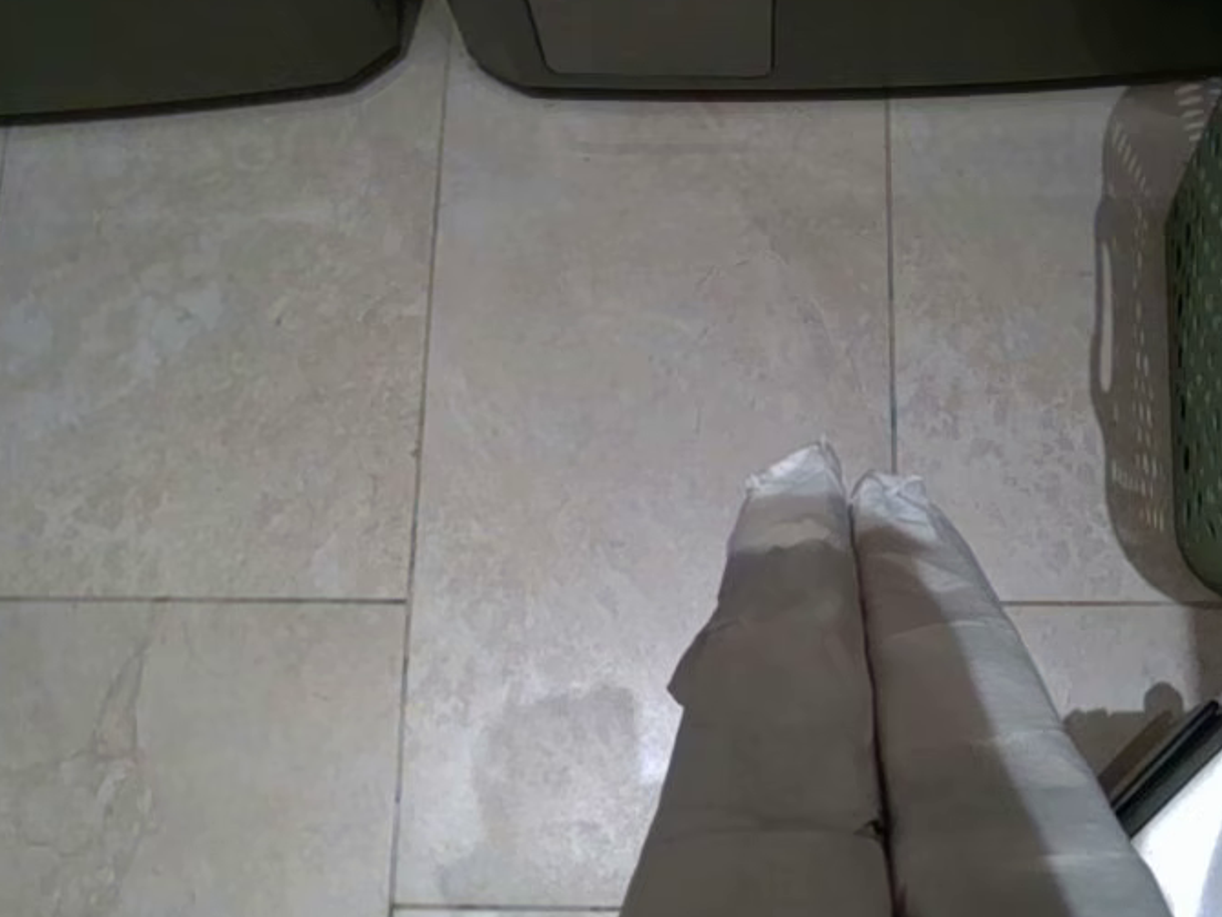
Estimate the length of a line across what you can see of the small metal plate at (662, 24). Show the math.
Real size ≈ 16.6 cm
Opposite edges: (533, 22), (770, 26)
Size in pixels = √((770 - 533)² + (26 - 22)²) = 237 px
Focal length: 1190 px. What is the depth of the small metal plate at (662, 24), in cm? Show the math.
Depth = focal length · real size / size in pixels = 1190 · 16.6 / 237 = 83.4 cm
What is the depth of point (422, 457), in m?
0.88
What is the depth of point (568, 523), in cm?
86.2
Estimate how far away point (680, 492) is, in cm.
86.4
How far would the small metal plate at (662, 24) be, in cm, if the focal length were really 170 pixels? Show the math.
Depth = focal length · real size / size in pixels = 170 · 16.6 / 237 = 11.9 cm
